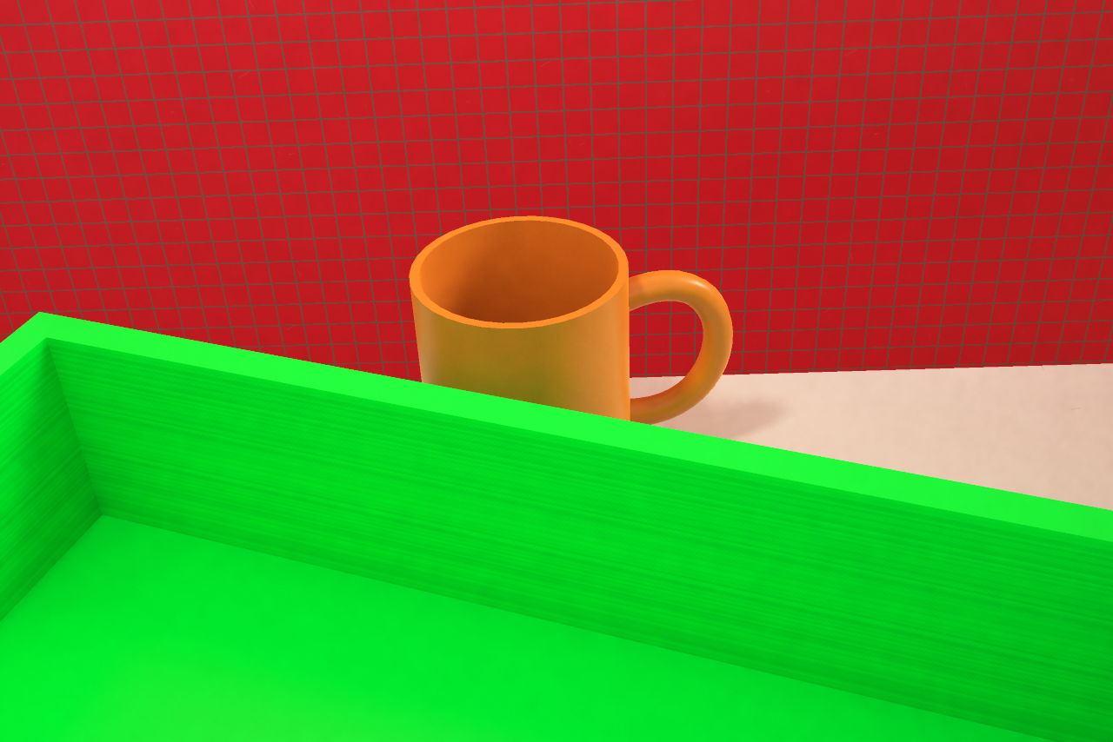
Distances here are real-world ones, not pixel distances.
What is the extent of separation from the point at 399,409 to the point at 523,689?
8.7 centimetres

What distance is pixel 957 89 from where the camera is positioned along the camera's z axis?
679mm

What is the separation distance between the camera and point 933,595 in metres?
0.340

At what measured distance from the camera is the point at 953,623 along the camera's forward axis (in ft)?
1.124

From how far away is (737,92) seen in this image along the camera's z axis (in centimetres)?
68.0

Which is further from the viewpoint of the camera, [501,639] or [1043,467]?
[1043,467]

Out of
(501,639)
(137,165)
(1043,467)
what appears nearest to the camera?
(501,639)

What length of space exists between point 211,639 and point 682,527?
0.148 m

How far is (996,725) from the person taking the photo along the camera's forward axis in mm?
357

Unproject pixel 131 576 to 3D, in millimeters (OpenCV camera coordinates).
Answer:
(-135, 65, 420)

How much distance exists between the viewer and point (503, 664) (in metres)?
0.383

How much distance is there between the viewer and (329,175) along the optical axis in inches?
27.91

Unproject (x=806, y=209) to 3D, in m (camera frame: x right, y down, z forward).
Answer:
(0.136, -0.088, 0.719)

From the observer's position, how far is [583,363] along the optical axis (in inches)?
15.59

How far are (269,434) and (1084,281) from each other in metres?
0.524

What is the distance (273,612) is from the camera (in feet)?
1.327

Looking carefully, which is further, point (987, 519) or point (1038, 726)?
point (1038, 726)

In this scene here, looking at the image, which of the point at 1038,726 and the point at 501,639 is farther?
the point at 501,639

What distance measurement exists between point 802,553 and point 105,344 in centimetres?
21.5

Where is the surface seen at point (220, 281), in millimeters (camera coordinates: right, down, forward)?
(-190, -51, 747)

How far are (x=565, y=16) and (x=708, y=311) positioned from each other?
28.1cm

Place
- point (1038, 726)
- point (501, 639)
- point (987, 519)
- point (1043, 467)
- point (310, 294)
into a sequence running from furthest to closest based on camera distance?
point (310, 294) → point (1043, 467) → point (501, 639) → point (1038, 726) → point (987, 519)

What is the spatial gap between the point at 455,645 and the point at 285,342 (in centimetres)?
41.3
